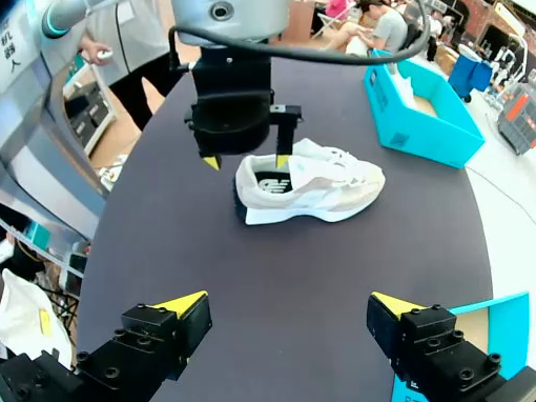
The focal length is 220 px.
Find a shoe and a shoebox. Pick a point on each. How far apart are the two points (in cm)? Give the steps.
Shoe: pixel (323, 183), depth ≈ 32.6 cm
Shoebox: pixel (437, 131), depth ≈ 43.0 cm
Gap across the image ≈ 35.4 cm
Depth gap = 43.0 - 32.6 = 10.4 cm
Distance = sqrt(gap across the image^2 + depth gap^2) = sqrt(35.4^2 + 10.4^2) = 36.9 cm
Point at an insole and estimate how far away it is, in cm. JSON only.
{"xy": [271, 182], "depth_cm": 38.7}
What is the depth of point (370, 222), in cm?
42.3
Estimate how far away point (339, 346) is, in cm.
31.8
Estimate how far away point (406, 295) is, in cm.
36.3
